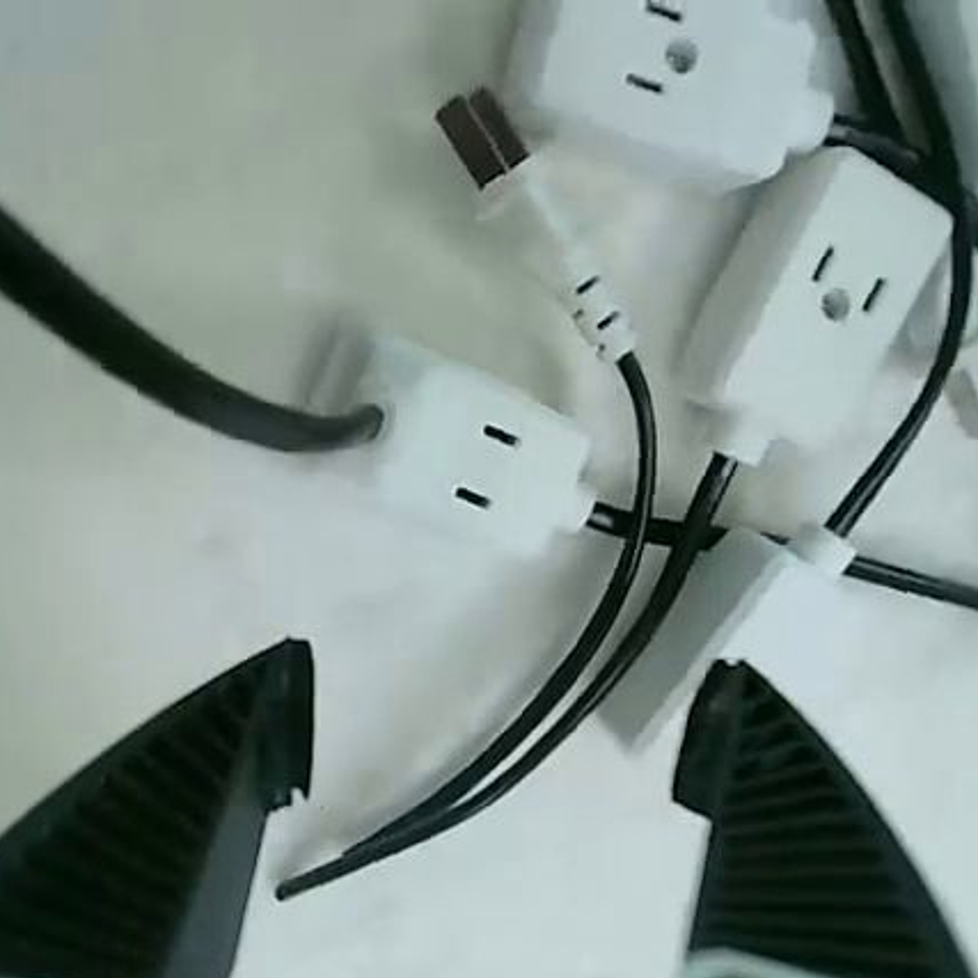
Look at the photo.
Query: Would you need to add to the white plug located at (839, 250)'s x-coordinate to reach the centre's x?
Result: No
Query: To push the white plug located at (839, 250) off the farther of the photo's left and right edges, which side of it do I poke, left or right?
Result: Right
